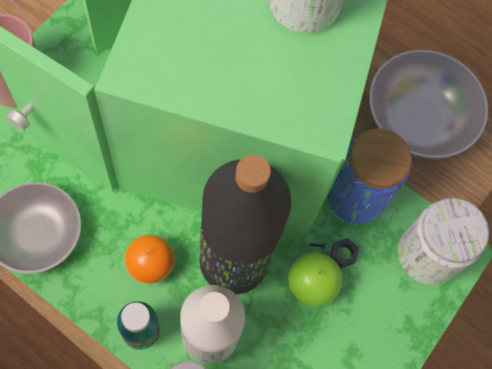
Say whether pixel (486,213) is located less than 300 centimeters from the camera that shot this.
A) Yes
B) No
A)
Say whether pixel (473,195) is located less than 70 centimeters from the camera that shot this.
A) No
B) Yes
A)
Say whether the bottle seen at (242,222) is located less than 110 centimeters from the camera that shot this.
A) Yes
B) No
A)
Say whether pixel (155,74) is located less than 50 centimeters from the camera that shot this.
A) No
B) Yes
A)
